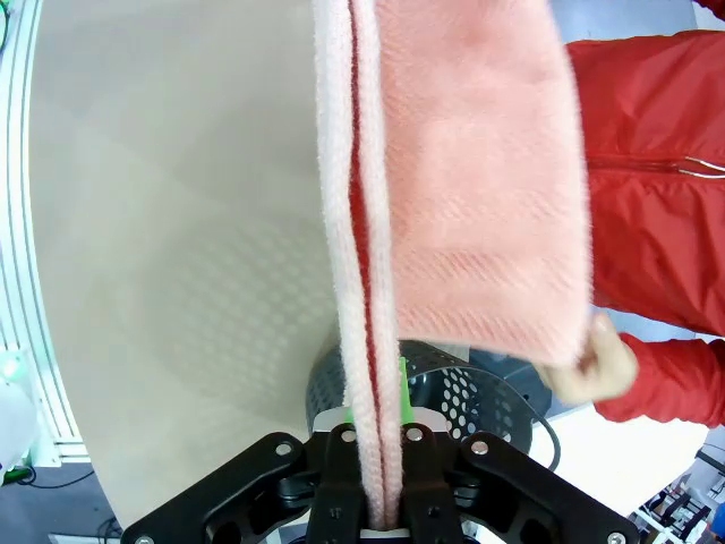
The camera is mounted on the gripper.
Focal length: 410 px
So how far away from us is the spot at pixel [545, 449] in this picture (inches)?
Looks like 29.1in.

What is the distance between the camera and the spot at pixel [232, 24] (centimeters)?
Depth: 41.6cm.

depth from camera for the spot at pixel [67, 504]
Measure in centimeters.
The camera is 134.6cm from the spot at pixel [67, 504].

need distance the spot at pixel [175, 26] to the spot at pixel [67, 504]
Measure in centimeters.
203.3cm

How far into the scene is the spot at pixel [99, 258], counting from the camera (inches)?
That's 16.8in.

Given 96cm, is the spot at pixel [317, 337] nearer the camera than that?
yes

